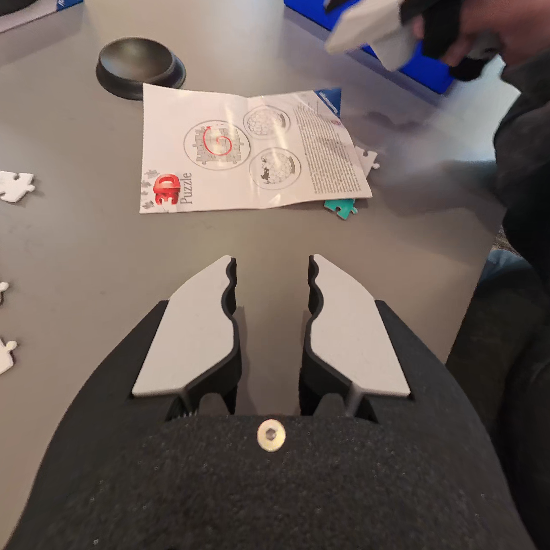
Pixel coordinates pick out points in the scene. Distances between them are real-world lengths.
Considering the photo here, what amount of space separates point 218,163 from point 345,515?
0.247 meters

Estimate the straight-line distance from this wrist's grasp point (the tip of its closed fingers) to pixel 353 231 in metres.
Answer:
0.109

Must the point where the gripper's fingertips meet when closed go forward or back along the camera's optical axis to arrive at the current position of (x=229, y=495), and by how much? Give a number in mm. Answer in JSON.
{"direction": "back", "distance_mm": 102}

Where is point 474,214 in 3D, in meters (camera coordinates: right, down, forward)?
(0.209, -0.063, 0.241)

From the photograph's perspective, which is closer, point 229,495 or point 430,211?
point 229,495

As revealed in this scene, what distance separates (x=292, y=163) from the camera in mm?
234

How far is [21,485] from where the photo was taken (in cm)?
13.0

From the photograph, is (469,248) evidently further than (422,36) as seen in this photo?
Yes

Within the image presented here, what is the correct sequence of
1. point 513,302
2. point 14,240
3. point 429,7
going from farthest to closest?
point 513,302, point 14,240, point 429,7

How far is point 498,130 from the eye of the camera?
0.770ft

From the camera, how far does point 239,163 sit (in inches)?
8.94

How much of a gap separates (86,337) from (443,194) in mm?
346

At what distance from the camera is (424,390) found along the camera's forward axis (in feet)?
0.201

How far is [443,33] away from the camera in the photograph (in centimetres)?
17.0

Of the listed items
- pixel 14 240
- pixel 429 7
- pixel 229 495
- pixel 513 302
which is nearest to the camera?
pixel 229 495

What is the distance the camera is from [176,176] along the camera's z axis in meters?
0.213

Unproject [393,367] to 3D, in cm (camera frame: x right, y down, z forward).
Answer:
(3.4, 2.7, 6.7)

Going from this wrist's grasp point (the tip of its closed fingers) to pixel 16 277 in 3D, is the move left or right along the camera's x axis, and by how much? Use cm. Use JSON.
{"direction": "left", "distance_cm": 18.6}

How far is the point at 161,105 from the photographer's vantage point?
236mm

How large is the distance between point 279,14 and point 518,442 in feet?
1.864

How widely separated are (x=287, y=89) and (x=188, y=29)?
0.153 m

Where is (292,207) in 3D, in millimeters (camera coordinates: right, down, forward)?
(16, -63, 217)

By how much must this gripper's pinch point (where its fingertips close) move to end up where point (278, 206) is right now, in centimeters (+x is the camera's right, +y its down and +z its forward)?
(0.4, -5.4, 7.2)

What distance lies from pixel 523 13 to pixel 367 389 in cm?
27.9

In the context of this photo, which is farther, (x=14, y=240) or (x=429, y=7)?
(x=14, y=240)

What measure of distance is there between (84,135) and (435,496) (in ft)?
1.051

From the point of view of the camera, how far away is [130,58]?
242 mm
